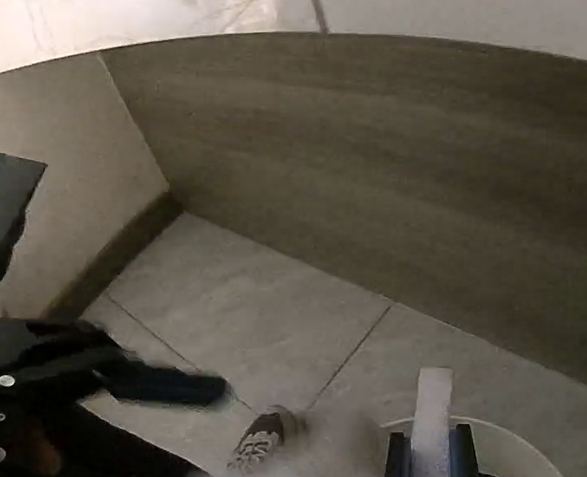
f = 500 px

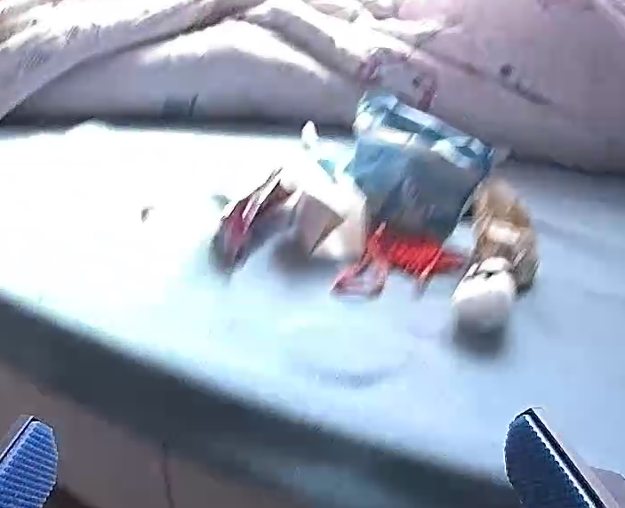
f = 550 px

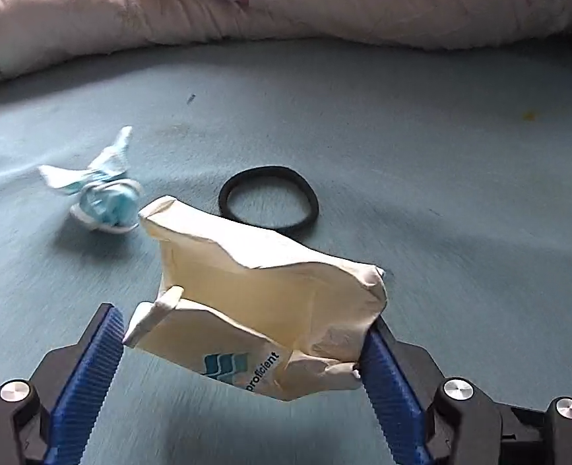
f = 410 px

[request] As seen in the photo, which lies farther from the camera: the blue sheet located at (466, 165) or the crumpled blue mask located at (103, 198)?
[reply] the blue sheet
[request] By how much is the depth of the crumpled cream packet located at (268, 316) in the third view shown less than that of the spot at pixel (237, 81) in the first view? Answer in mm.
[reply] 604 mm
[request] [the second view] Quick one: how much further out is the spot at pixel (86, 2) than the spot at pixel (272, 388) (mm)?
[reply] roughly 471 mm
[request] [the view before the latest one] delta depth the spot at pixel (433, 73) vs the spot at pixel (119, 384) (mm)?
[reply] roughly 410 mm
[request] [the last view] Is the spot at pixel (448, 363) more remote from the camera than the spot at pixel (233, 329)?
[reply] yes
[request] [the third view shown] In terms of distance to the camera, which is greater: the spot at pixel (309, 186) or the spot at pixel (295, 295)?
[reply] the spot at pixel (309, 186)
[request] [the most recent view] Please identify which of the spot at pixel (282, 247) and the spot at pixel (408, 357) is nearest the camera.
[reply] the spot at pixel (408, 357)
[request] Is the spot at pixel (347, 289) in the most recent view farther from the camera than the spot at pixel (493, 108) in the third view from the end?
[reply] no
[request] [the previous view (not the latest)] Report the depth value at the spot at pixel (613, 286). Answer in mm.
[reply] roughly 335 mm
